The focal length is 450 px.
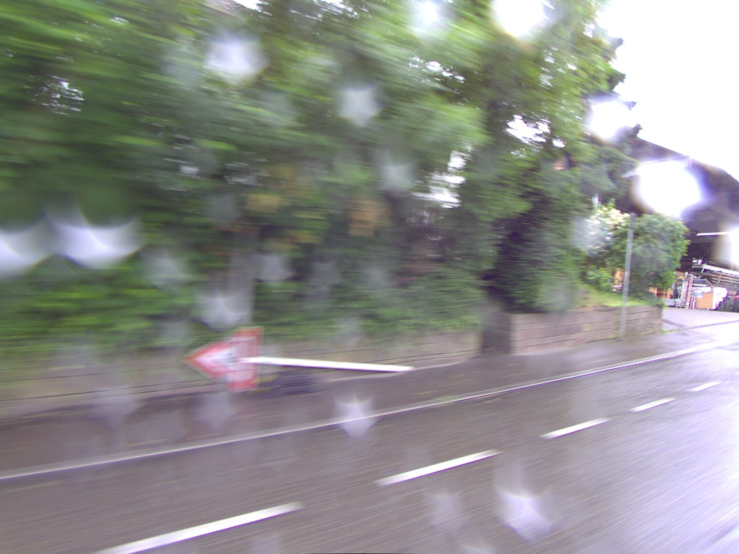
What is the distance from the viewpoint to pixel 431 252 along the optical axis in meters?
7.46

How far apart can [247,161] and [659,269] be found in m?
12.6

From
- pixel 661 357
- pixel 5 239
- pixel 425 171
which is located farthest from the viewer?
pixel 661 357

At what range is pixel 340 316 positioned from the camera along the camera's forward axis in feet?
22.2

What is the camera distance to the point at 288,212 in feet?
17.6

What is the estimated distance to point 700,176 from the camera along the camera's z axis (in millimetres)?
30616

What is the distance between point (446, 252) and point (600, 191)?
464 centimetres

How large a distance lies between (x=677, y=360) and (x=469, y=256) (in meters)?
5.01

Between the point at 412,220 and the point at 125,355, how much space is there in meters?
5.25

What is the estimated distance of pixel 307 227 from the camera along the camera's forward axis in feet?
18.6

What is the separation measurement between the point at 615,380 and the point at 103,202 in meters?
7.57

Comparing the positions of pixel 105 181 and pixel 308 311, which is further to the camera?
pixel 308 311

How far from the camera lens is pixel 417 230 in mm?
7959

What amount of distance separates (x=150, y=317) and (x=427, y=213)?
4.93 metres

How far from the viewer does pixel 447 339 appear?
323 inches

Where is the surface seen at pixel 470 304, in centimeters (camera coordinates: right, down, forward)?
(186, 48, 843)

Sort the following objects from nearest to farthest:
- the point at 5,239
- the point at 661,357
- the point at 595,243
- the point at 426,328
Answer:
the point at 5,239, the point at 426,328, the point at 661,357, the point at 595,243

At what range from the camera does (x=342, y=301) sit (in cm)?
682

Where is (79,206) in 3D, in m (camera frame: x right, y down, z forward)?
(-3.10, -0.73, 4.81)

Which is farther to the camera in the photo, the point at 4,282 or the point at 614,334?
the point at 614,334

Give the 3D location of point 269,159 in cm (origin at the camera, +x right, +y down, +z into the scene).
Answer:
(-125, -141, 567)

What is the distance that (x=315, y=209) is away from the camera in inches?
206

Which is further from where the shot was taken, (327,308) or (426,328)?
(426,328)
